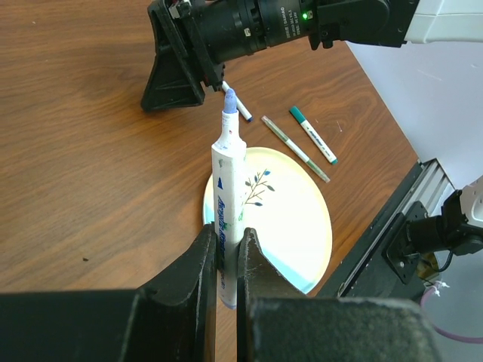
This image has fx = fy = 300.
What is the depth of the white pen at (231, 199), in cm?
11.6
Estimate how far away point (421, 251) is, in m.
0.534
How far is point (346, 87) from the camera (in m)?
0.642
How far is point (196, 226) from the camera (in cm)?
34.5
